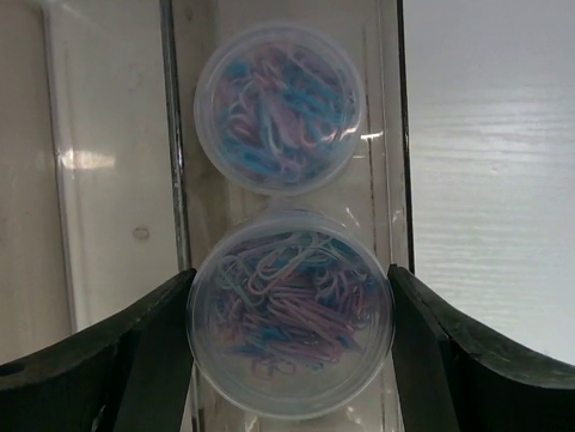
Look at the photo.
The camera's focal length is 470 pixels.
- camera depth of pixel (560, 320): 8.3 inches
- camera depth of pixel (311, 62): 6.4 inches
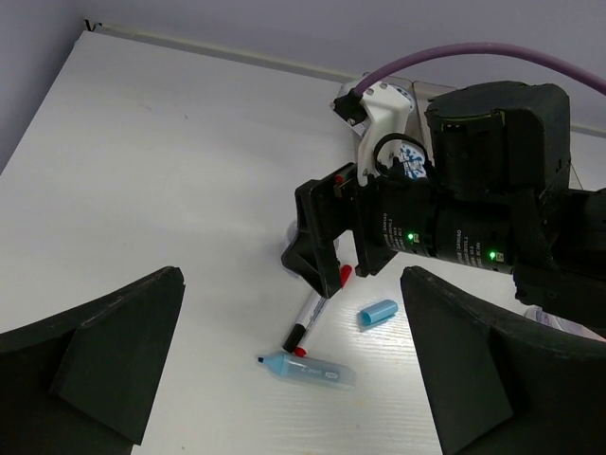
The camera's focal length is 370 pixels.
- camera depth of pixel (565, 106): 7.7 inches
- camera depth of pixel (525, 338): 2.9 inches
